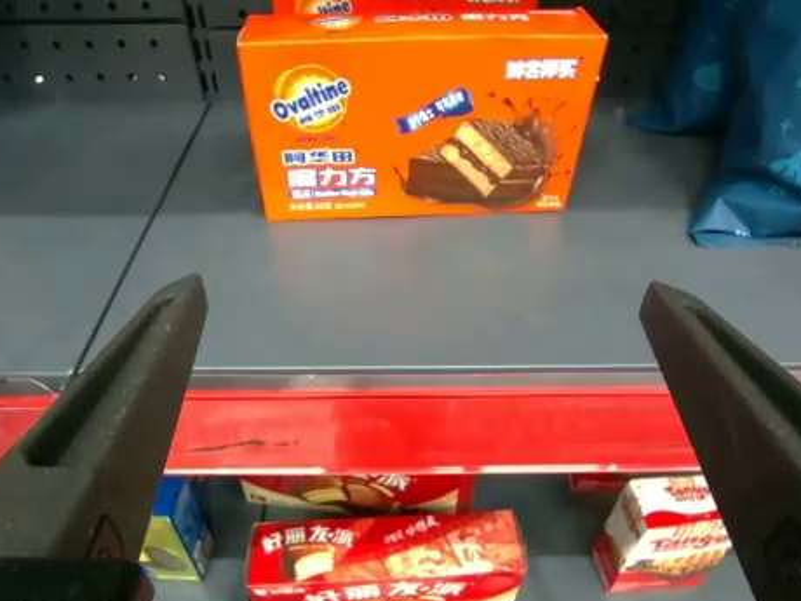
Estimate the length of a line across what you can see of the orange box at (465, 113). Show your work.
Real span ≈ 17.4 cm
Edge pixels: (247, 118), (587, 111)
Span in the image = √((587 − 247)² + (118 − 111)²) = 340 px
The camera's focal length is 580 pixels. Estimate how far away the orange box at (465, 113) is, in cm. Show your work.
Depth = focal length × real span / span in the image = 580 × 17.4 / 340 = 29.7 cm
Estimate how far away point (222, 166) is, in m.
0.376
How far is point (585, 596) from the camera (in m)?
0.559
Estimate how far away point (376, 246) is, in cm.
31.7
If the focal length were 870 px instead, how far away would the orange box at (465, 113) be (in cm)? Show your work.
Depth = focal length × real span / span in the image = 870 × 17.4 / 340 = 44.5 cm
